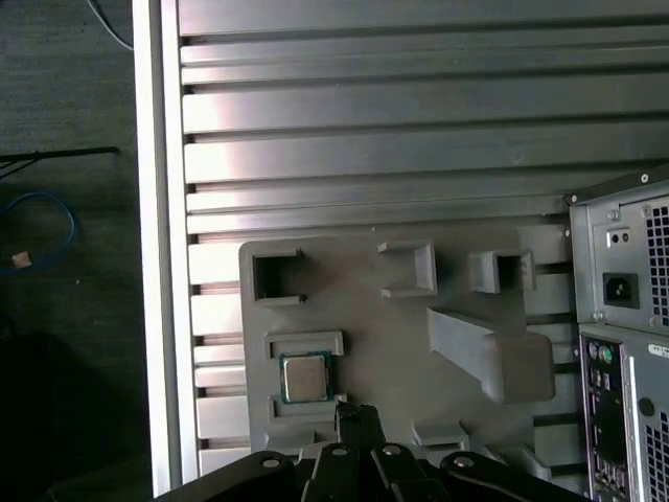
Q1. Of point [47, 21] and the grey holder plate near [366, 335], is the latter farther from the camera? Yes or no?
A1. no

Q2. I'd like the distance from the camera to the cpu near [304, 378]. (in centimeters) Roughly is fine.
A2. Around 30 cm.

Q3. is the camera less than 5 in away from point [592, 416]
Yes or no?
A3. no

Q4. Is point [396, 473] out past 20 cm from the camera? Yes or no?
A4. no

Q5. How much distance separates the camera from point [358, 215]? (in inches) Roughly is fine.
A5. Roughly 13 in.

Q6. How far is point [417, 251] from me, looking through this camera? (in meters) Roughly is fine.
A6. That's 0.31 m.

